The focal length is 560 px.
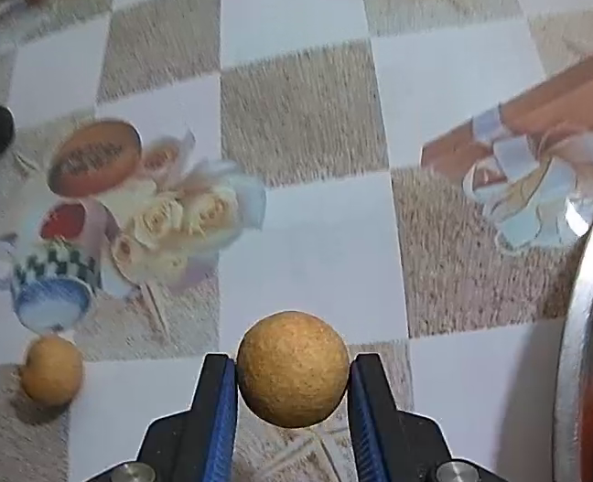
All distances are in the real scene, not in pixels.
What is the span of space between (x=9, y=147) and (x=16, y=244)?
6.0cm

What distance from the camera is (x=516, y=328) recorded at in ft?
0.557

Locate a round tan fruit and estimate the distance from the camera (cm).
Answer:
[291, 369], 11.4 cm

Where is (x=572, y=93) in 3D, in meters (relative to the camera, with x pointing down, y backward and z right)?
(-0.055, -0.189, 0.105)

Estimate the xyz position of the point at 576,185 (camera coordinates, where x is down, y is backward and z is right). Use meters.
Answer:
(-0.019, -0.178, 0.098)

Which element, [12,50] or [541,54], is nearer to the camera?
[541,54]

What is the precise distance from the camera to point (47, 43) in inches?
11.22

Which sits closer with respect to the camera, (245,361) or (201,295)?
(245,361)

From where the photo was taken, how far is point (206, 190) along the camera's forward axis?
0.722ft

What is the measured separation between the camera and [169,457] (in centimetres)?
8.7

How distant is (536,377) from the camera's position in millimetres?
162

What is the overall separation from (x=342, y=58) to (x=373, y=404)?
162 millimetres

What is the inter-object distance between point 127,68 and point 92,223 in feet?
0.266

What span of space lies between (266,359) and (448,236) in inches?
3.74

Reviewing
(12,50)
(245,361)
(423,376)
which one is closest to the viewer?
(245,361)

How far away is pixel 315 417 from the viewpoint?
4.64 inches

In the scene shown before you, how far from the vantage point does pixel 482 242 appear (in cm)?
18.2

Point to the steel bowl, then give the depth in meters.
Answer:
(591, 331), 0.133 meters

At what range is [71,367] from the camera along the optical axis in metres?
0.196
